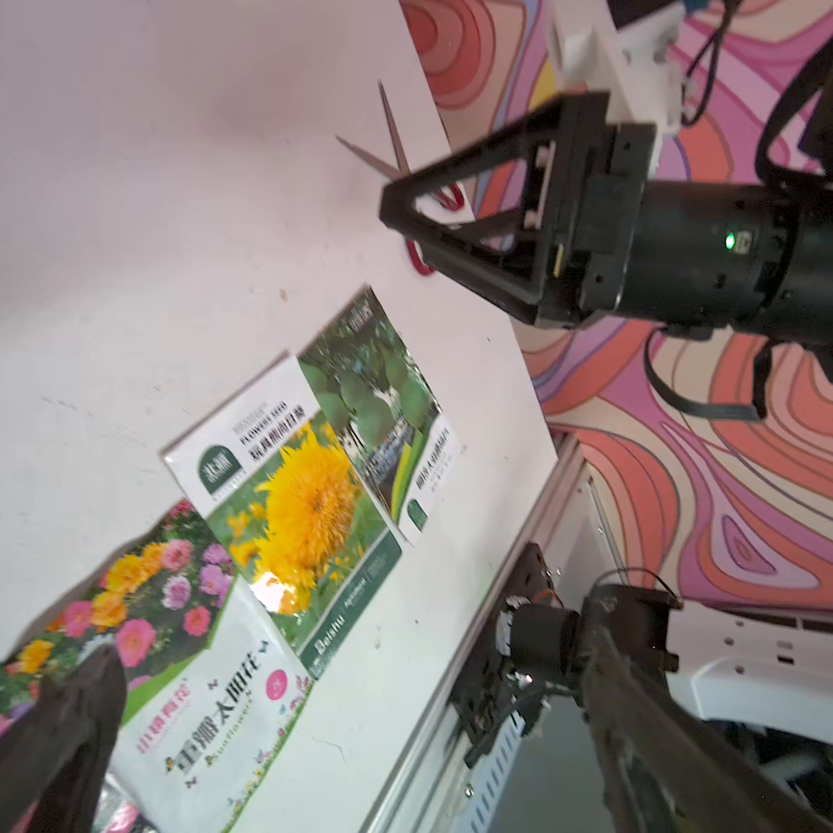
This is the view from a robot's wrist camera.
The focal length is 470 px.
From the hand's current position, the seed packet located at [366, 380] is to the right.
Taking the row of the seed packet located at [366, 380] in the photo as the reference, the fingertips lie below it.
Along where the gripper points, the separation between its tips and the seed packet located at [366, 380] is 11.3 in.
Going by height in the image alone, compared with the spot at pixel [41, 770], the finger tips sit higher.
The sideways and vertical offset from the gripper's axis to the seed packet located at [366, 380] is 0.6 in to the right and 2.5 in down.
